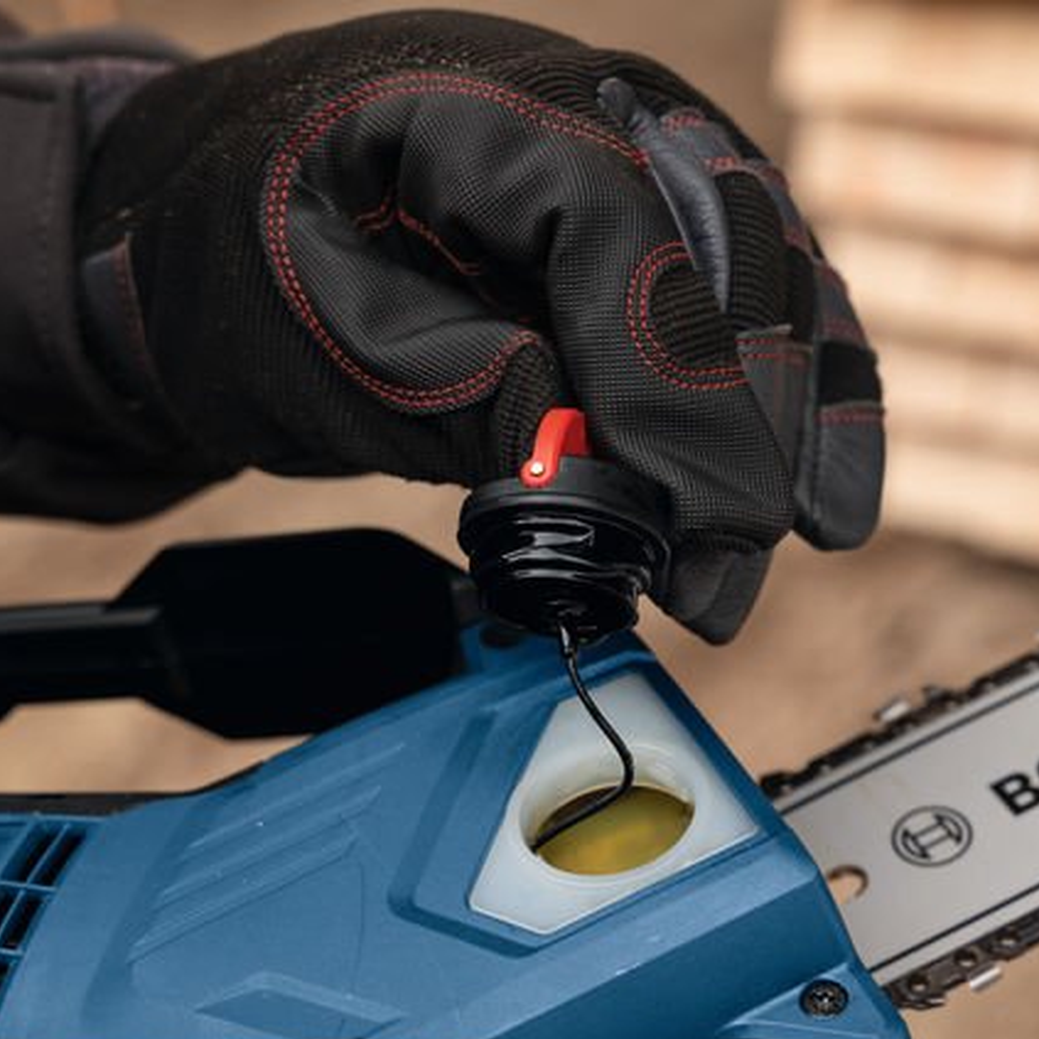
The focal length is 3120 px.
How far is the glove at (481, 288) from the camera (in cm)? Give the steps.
Edges: (91, 154), (883, 458)
Actual size ≈ 14.8 cm
Size in the image = sqrt((883 - 91)^2 + (458 - 154)^2) = 848 px
Depth = focal length * actual size / size in the image = 3120 * 14.8 / 848 = 54.5 cm
